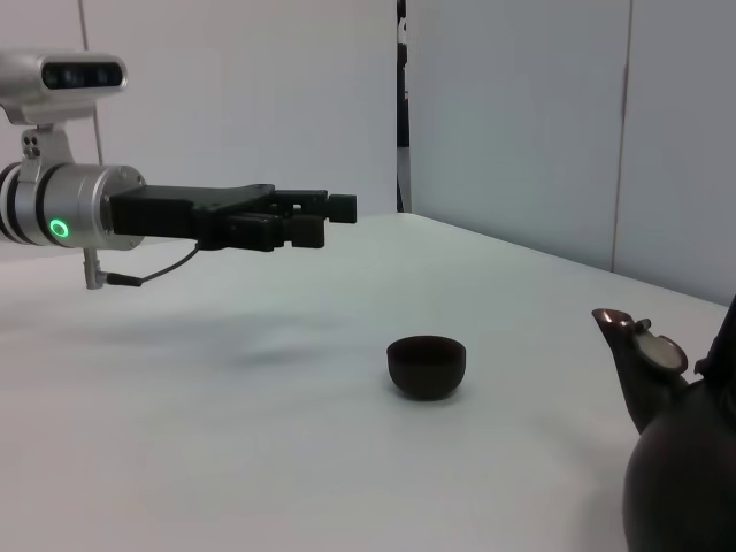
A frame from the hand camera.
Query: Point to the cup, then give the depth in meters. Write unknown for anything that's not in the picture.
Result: (427, 365), 0.432 metres
